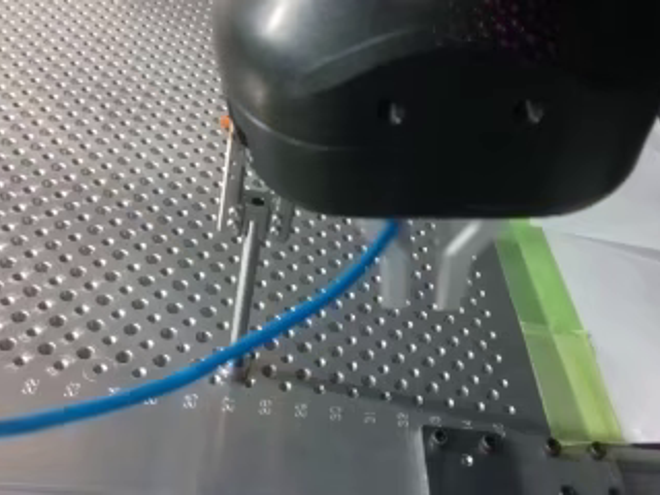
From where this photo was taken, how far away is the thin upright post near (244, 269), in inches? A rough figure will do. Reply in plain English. Along the camera's viewing axis, the thin upright post near (244, 269) is 12 inches out.
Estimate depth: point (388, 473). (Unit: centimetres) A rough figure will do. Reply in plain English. From the lens, point (388, 473) is about 33 centimetres away.
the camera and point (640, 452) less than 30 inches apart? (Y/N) Y.
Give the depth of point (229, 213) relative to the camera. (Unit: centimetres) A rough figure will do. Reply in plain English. Point (229, 213) lies at roughly 29 centimetres from the camera.
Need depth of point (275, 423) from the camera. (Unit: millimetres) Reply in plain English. The estimated depth of point (275, 423) from the camera is 343 millimetres.
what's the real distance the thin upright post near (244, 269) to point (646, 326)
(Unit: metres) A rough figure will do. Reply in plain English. A string stretched from the thin upright post near (244, 269) to point (646, 326) would measure 0.33 metres.
